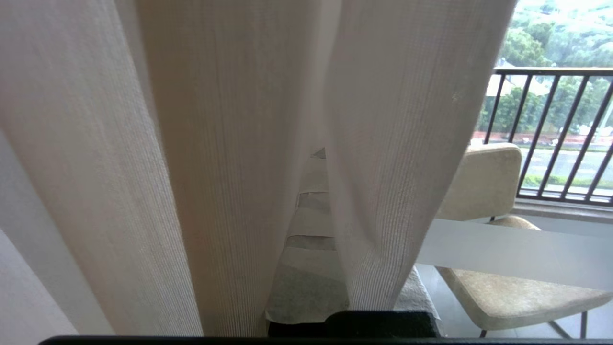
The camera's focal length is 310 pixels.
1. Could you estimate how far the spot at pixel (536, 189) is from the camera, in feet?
Roughly 6 ft.
